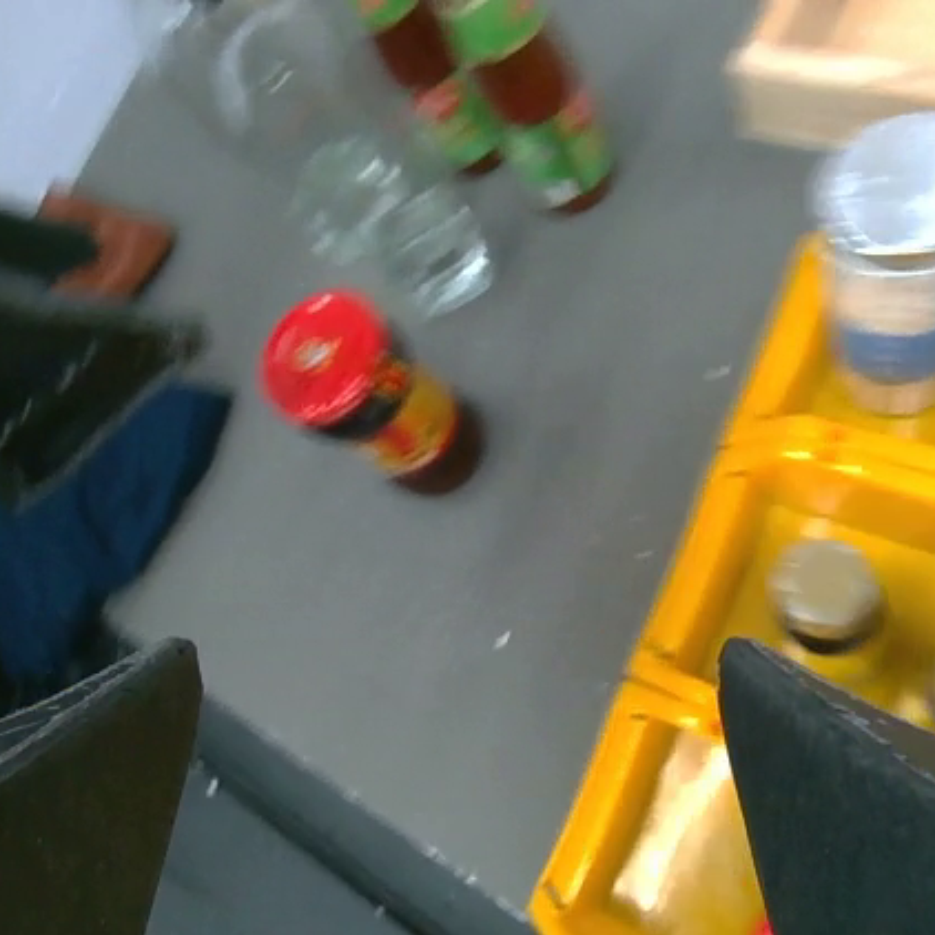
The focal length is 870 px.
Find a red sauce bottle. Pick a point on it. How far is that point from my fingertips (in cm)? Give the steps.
Where the fingertips would meet: pixel (458, 657), depth ~ 14.9 cm
Red sauce bottle: pixel (557, 145), depth ~ 47.2 cm
Ahead = object depth - fingertip depth = 47.2 - 14.9 = 32.3 cm
Right of the fingertips ~ 4.5 cm
Down from the fingertips ~ -23.5 cm
Total distance = sqrt(ahead**2 + right**2 + down**2) = sqrt(32.3**2 + 4.5**2 + (-23.5)**2) = 40.2 cm
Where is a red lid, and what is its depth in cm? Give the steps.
Position in the image: (326, 348)
Edge pixels: (277, 405), (373, 309)
Apparent size = sqrt((373 - 277)**2 + (405 - 309)**2) = 136 px
Real size ~ 6.3 cm
Distance from the camera = focal length * real size / apparent size = 870 * 6.3 / 136 = 40.3 cm
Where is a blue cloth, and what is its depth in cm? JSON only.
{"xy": [25, 577], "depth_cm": 56.1}
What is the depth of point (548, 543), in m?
0.481
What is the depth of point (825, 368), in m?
0.432
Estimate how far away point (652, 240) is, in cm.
50.1
